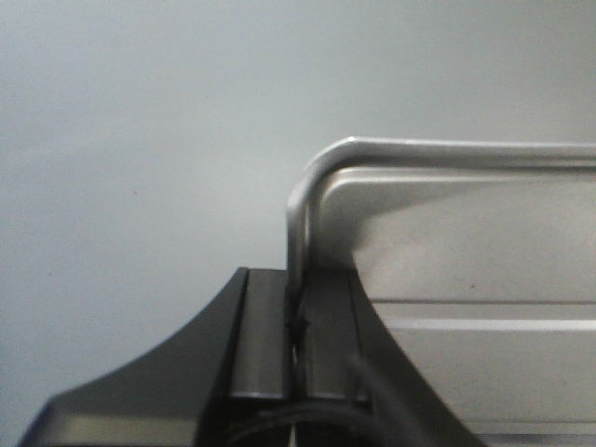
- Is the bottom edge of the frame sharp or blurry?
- It's blurry, with the dark parts there out of focus.
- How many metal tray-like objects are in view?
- There is one, only partly in view.
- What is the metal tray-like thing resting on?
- It's on a plain pale grey surface.
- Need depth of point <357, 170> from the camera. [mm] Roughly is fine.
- 112 mm
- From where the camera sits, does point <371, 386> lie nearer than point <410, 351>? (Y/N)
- Y
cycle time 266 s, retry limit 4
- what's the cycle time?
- 266 s
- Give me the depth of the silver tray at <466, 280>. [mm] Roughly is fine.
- 123 mm
